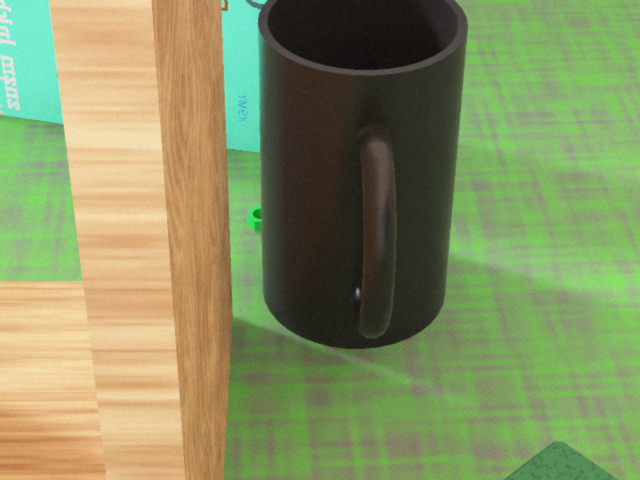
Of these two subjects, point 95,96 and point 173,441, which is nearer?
point 95,96

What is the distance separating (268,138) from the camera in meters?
0.452

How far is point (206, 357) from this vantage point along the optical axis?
1.174 ft

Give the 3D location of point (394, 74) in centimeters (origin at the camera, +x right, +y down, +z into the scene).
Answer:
(2.2, -4.9, 41.7)

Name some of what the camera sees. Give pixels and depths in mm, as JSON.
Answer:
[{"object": "mug", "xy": [330, 150], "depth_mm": 435}]

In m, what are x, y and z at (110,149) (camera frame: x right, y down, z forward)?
(-0.036, -0.016, 0.242)

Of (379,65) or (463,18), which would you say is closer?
(463,18)

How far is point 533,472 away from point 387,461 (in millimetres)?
56

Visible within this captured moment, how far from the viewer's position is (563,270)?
519 millimetres

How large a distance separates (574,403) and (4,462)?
18.5cm

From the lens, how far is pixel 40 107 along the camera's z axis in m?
0.590

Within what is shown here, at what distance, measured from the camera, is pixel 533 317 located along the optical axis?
0.498 meters

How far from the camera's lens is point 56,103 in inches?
23.08

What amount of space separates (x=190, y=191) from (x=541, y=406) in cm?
19.9

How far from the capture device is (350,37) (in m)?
0.480

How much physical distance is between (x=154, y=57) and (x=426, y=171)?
0.738ft

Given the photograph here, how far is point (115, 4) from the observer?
0.225 m

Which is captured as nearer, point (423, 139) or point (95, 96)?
point (95, 96)
